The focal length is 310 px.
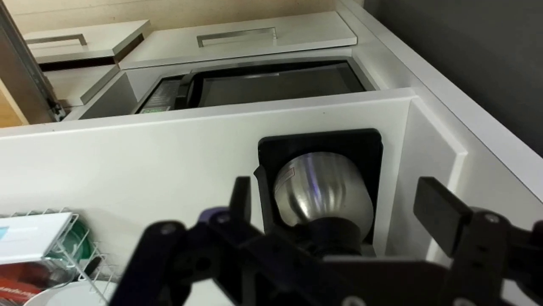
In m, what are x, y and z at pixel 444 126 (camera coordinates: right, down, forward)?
(0.239, -0.038, 0.437)

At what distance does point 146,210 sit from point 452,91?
601 millimetres

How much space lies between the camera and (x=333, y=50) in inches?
36.06

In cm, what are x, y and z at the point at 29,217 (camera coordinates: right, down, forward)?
(-49.2, 12.7, 62.6)

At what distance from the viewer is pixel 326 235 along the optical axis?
44.6 centimetres

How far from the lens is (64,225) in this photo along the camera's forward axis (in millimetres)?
601

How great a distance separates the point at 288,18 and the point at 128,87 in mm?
626

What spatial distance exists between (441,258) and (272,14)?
1177 millimetres

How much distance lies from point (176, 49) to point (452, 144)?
0.890 m

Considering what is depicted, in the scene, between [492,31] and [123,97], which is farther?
[123,97]

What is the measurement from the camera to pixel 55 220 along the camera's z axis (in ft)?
2.007

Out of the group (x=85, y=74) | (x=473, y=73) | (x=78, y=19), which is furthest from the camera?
(x=78, y=19)

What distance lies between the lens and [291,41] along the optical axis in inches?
37.21

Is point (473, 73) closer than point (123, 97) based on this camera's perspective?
Yes

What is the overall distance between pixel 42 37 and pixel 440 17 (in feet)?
4.055

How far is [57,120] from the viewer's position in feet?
2.383

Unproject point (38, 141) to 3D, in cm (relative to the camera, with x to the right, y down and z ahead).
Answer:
(-41.6, -2.3, 55.1)

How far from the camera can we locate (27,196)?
2.044 feet

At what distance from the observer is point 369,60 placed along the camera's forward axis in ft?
2.562

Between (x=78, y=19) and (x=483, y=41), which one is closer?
(x=483, y=41)

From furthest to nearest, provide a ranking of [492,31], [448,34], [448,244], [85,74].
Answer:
[85,74] → [448,34] → [492,31] → [448,244]

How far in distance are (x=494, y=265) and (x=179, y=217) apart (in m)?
0.643

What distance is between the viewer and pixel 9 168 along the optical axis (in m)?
0.583
